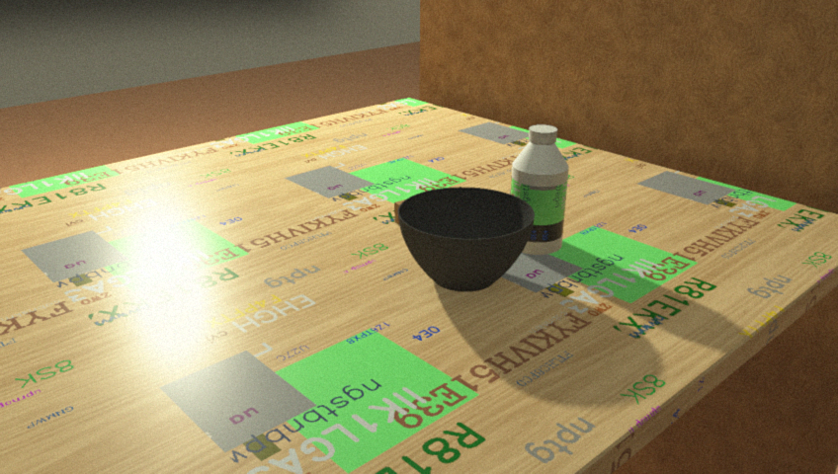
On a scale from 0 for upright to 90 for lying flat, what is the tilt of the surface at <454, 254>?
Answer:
13 degrees.
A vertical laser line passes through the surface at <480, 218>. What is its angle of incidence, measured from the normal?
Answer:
67 degrees.
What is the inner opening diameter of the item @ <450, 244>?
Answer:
13.4 centimetres.
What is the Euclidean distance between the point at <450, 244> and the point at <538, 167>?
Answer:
16.1 centimetres.
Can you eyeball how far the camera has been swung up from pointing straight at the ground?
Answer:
65 degrees.
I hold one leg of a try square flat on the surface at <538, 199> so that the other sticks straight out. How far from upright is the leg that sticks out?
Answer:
90 degrees.
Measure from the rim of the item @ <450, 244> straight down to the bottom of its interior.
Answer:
7.0 centimetres.
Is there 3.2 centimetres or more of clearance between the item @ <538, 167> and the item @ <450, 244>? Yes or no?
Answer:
No.
